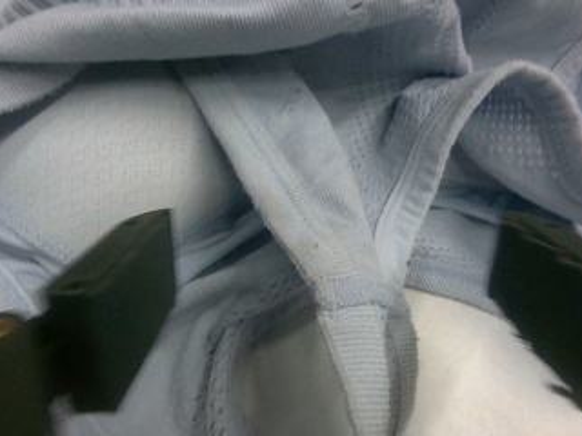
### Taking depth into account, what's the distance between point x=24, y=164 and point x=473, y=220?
17 centimeters

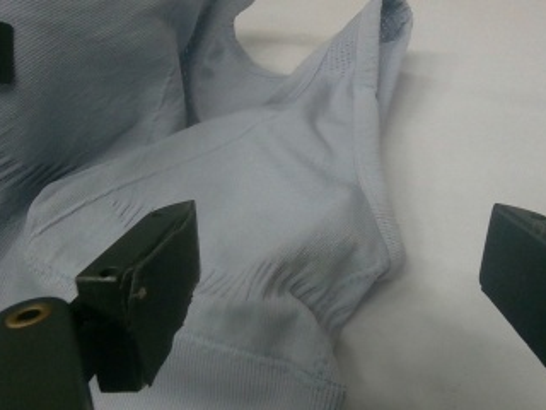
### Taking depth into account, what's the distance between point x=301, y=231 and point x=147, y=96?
15 centimeters

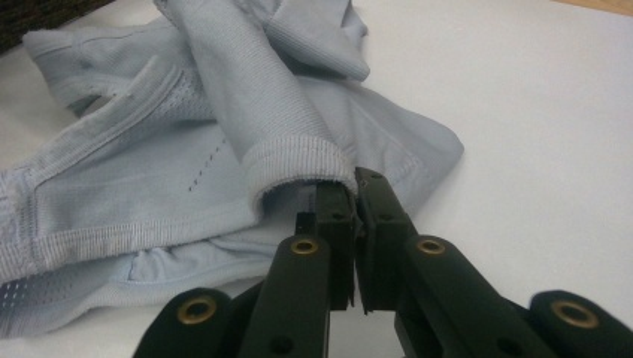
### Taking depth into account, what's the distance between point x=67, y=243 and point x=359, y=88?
18 centimeters

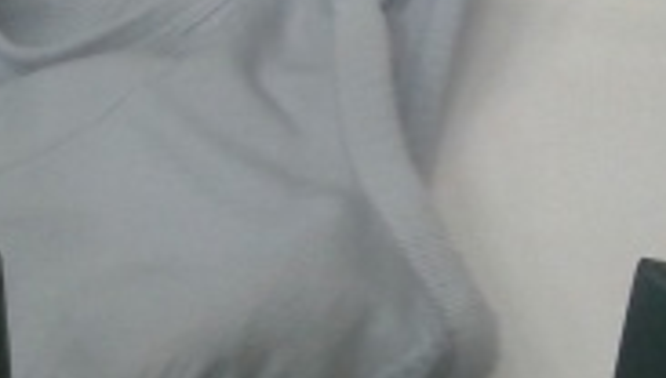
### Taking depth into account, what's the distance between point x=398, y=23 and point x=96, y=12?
10 centimeters

